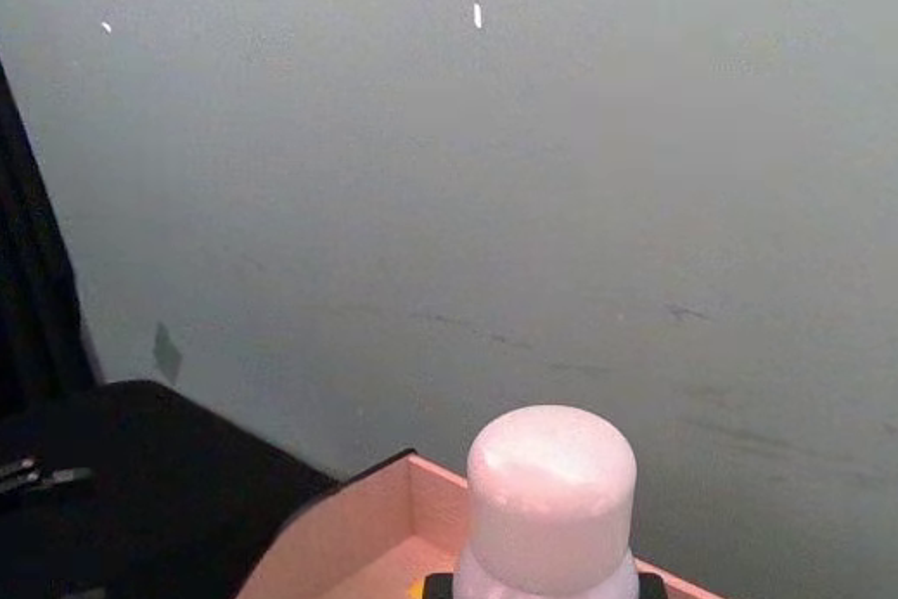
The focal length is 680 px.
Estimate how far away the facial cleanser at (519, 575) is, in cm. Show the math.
Physical size ≈ 3.9 cm
Edges: (453, 577), (637, 574)
Apparent size = √((637 − 453)² + (577 − 574)²) = 184 px
Distance from the camera = focal length × physical size / apparent size = 680 × 3.9 / 184 = 14.4 cm
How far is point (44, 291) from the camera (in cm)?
83.8
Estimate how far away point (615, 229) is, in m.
0.358
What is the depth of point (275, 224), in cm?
54.8
